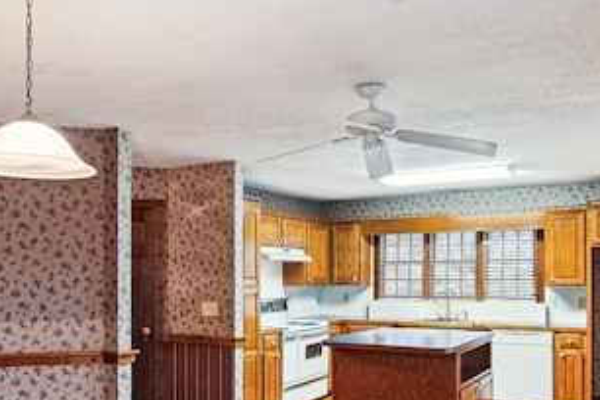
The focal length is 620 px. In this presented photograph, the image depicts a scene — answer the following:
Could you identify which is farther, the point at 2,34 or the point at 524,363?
the point at 524,363

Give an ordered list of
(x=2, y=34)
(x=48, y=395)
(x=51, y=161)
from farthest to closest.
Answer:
(x=48, y=395), (x=2, y=34), (x=51, y=161)

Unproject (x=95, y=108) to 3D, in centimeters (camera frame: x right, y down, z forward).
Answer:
(-122, -53, 382)

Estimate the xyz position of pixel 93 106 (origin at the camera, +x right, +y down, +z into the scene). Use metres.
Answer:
(-1.22, -0.53, 3.78)

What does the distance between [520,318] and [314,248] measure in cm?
246

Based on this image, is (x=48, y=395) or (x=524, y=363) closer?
(x=48, y=395)

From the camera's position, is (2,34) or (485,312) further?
(485,312)

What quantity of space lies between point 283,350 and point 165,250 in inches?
61.7

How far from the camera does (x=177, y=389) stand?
18.3 feet

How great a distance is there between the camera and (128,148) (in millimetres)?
4404

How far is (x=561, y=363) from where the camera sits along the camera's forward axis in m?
6.01

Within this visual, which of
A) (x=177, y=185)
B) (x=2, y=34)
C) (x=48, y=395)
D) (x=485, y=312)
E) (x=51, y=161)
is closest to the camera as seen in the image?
(x=51, y=161)

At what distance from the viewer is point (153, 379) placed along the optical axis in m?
5.64

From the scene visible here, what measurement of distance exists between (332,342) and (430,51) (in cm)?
261

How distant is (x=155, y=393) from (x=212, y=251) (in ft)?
4.74

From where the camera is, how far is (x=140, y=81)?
3.32 m

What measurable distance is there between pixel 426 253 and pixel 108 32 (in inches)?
214

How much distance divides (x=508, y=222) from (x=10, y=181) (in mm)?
4892

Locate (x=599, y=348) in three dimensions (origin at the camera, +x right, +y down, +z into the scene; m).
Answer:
(3.15, 1.57, 6.38)

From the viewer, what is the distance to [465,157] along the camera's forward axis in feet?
17.6

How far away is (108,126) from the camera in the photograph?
4244 millimetres

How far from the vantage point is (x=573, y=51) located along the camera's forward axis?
289 cm

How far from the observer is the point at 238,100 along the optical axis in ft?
12.0
